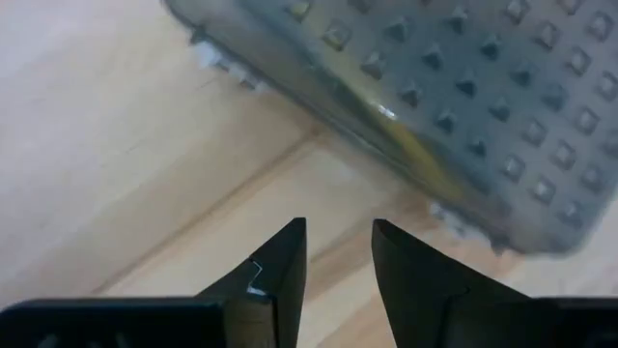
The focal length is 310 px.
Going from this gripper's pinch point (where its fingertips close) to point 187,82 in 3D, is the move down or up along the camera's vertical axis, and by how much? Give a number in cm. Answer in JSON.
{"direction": "up", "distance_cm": 7.0}

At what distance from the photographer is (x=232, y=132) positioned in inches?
6.73

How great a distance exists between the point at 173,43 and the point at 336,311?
0.175m

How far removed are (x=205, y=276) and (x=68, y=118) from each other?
0.358 ft

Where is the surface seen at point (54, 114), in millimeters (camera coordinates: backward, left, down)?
(-158, 131, -32)

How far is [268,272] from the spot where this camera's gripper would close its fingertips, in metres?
0.047

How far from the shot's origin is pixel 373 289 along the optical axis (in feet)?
0.617

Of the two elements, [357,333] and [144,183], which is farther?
[357,333]

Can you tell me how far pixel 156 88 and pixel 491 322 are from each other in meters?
0.174

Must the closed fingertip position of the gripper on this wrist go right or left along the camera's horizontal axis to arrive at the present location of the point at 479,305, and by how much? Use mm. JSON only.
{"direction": "right", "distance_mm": 17}

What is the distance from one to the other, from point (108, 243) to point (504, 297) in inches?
7.13

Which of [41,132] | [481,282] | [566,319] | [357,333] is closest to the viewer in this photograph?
[566,319]

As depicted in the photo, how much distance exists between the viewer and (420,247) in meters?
0.081

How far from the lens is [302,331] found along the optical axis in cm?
18.4

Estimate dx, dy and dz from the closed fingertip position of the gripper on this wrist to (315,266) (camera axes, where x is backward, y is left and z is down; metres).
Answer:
(-0.073, 0.008, 0.032)

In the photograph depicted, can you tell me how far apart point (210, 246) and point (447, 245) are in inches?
5.60

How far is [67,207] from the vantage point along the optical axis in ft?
0.531

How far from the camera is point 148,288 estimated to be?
17.0 cm

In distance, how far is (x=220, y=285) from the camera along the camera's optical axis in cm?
6.2

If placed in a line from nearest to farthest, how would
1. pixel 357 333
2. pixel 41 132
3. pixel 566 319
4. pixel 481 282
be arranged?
1. pixel 566 319
2. pixel 481 282
3. pixel 41 132
4. pixel 357 333

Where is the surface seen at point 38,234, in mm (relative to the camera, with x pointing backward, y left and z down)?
(-161, 142, 29)

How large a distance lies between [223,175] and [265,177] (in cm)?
2.3

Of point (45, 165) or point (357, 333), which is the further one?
point (357, 333)

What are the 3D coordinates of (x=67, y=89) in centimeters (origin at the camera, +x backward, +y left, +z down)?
(-15.8, 12.5, -4.5)

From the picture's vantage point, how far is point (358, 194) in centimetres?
18.3

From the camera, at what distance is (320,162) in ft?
0.586

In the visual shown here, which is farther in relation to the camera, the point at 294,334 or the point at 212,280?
the point at 212,280
